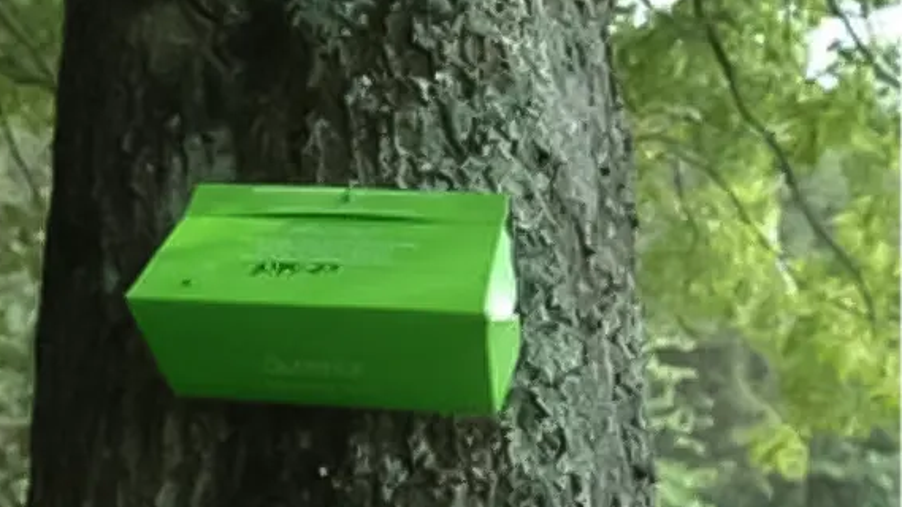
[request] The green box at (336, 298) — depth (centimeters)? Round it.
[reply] 122
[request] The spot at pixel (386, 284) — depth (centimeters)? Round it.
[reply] 123
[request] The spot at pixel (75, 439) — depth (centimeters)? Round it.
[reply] 138
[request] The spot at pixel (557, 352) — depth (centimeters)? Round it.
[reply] 137
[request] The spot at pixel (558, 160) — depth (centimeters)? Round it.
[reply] 139
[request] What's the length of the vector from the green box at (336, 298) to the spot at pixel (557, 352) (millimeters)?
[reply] 192
